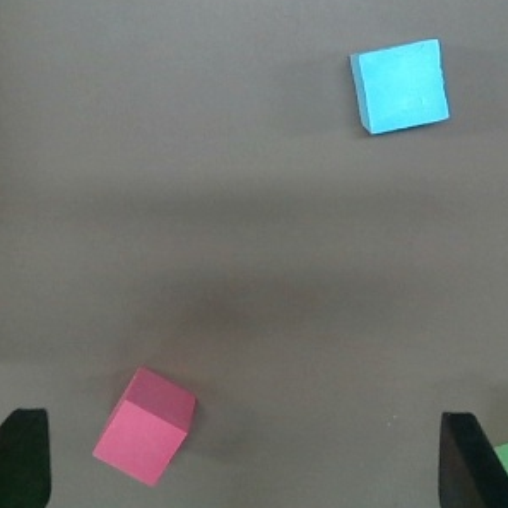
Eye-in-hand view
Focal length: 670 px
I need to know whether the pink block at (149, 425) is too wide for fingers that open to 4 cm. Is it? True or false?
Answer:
true
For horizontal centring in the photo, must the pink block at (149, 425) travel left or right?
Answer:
right
